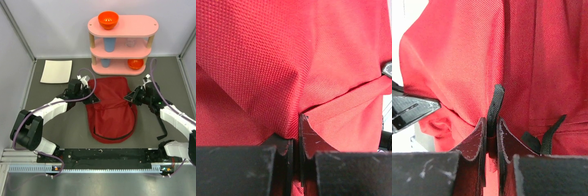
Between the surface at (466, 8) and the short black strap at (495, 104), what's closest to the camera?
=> short black strap at (495, 104)
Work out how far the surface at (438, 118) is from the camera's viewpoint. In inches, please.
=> 10.6
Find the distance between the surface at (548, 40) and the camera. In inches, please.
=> 6.0
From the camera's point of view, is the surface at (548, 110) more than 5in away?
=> Yes
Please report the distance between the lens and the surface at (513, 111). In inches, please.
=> 6.1
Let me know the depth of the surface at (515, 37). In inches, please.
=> 5.5
